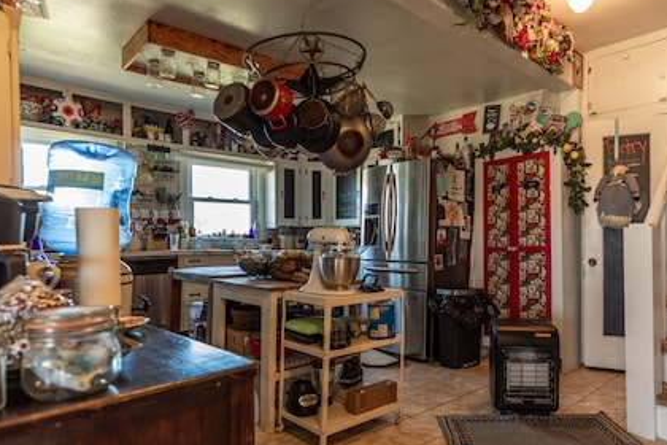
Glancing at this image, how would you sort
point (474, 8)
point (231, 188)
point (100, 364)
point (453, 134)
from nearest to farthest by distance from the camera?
point (100, 364)
point (474, 8)
point (453, 134)
point (231, 188)

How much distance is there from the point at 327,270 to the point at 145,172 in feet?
11.8

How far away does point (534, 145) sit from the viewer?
150 inches

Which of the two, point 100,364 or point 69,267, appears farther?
point 69,267

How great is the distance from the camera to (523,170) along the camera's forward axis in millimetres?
3970

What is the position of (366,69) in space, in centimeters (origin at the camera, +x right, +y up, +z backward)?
(29, 126, -379)

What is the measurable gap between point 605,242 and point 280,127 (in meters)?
2.83

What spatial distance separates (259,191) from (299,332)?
387 centimetres

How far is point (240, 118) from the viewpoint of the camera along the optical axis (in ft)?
9.12

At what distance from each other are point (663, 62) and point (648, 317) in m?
2.21

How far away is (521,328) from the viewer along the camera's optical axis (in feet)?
9.16

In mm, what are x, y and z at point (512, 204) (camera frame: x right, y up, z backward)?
(1679, 170, -4050)

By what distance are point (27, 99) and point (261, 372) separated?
3.71 metres

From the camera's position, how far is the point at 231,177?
20.1 feet

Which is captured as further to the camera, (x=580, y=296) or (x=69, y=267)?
(x=580, y=296)

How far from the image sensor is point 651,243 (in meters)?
2.41

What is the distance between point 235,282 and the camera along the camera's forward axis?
9.89 feet

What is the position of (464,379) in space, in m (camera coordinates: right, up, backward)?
(1.08, -1.28, -3.56)

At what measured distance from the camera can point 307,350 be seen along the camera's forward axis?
2.53m

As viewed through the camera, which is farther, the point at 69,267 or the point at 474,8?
the point at 474,8

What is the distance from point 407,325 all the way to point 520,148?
76.7 inches

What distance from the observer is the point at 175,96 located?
5.15m

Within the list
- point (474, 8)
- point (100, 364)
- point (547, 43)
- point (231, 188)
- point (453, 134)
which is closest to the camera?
point (100, 364)
